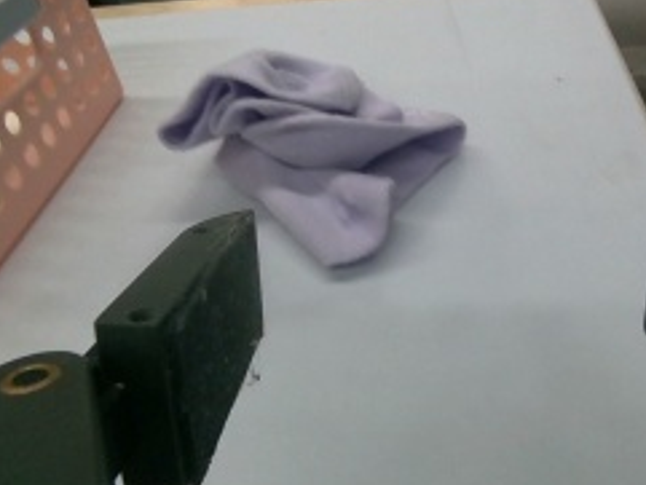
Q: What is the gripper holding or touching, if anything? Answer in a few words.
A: Nothing
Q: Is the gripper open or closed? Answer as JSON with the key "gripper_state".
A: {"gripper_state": "open"}
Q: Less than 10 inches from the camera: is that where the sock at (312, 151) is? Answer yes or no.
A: yes
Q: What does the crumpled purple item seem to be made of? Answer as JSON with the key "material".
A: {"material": "fabric"}
